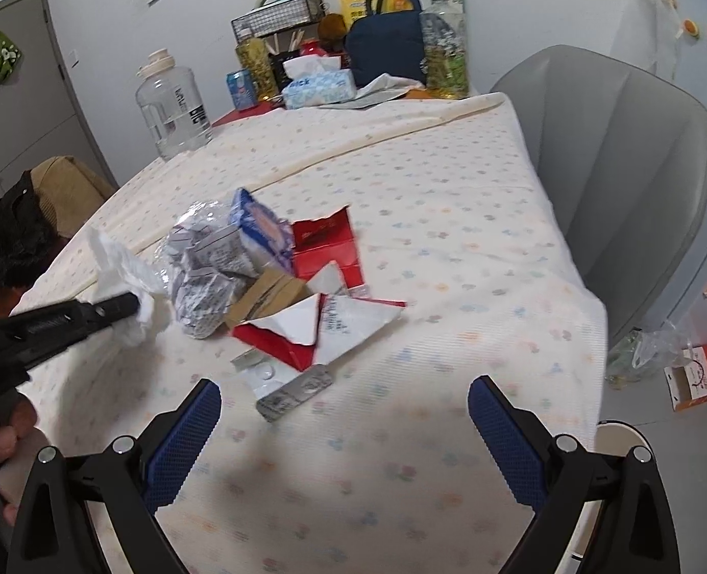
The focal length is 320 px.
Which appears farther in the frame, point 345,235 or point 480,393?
point 345,235

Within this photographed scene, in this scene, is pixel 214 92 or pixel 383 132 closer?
pixel 383 132

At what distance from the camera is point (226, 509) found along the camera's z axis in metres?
0.12

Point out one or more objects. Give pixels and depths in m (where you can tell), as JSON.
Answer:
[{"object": "grey chair", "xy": [634, 154]}, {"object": "blister pack", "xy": [295, 392], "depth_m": 0.153}, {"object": "dark blue bag", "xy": [384, 47], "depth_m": 0.524}, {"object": "tissue box", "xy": [320, 85], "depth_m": 0.522}, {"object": "large water jug", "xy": [172, 103]}]

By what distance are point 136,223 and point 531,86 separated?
2.338 ft

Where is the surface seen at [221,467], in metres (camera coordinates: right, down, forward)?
(-0.070, 0.097, 0.137)

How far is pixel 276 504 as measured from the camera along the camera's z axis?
12.3cm

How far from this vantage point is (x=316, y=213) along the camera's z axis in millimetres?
281

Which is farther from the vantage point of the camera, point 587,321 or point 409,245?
point 409,245

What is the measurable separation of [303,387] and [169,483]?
9.5cm

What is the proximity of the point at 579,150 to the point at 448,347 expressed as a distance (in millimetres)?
513

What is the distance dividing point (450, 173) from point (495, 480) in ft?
0.92

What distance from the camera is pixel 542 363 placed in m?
0.15

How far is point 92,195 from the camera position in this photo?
51.1cm

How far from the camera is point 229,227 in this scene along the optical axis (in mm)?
170

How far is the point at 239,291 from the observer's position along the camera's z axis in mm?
182

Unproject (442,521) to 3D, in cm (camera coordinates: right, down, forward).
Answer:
(4.1, 10.5, 10.8)

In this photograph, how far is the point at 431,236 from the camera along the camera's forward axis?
9.32 inches
